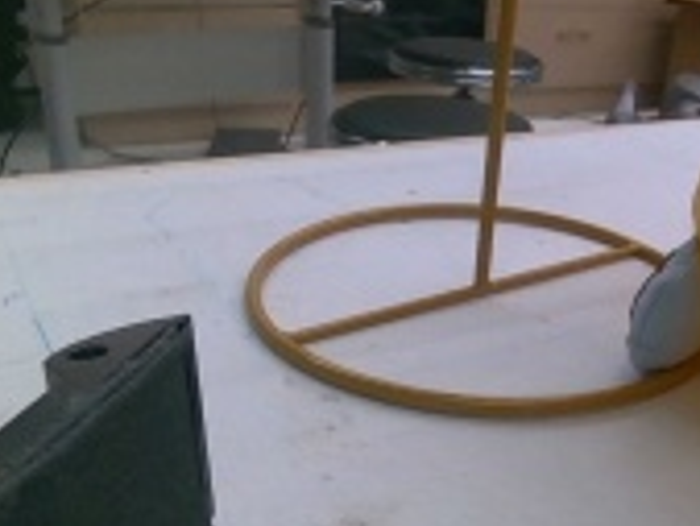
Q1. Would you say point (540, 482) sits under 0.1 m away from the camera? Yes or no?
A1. No

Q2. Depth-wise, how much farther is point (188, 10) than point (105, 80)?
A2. 0.80 m behind.

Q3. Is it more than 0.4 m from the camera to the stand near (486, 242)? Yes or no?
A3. No

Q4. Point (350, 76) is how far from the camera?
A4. It's 2.74 m away.

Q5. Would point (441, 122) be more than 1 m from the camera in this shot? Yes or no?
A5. Yes

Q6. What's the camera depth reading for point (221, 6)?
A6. Roughly 2.64 m.

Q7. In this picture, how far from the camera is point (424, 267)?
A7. Around 0.33 m.

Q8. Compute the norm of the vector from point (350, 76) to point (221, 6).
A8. 0.40 m or so.

